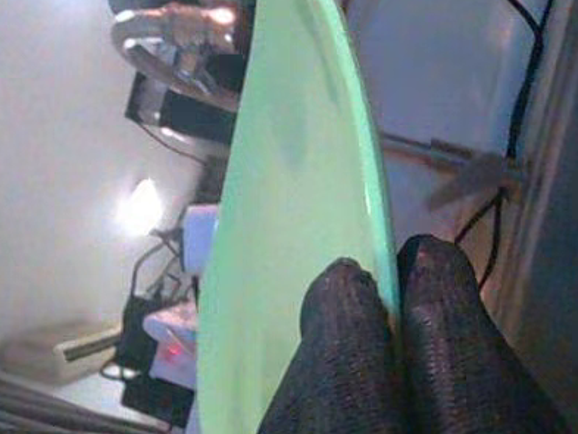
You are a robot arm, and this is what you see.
<question>Determine whether the surface at (484, 33) is positioned at a distance of less than 100 centimetres from the camera.</question>
<answer>yes</answer>
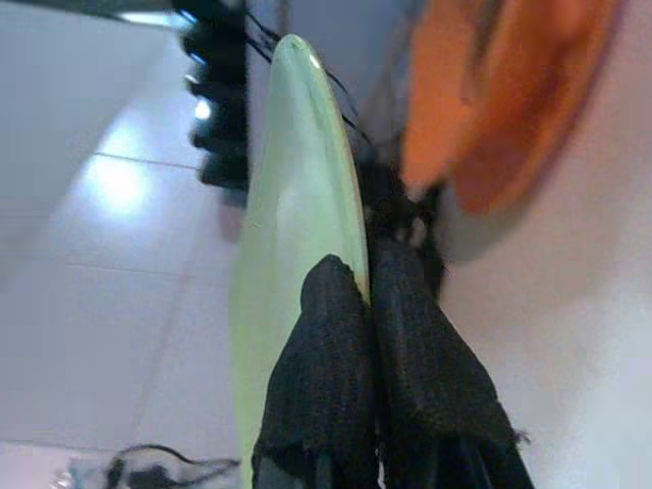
<question>Determine whether the surface at (114, 159) is positioned at a distance of less than 180 centimetres from the camera.</question>
<answer>yes</answer>
